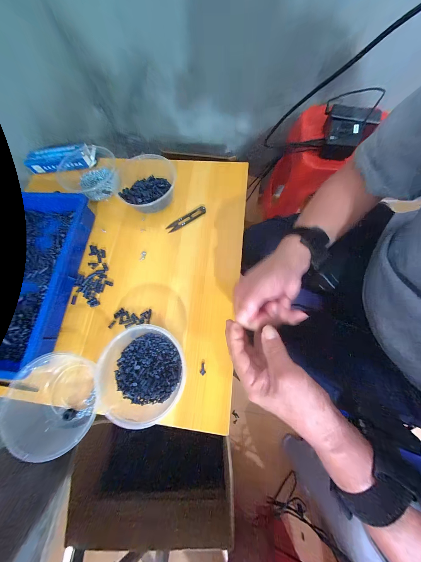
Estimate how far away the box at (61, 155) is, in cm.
46.4
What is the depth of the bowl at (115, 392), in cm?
30.5
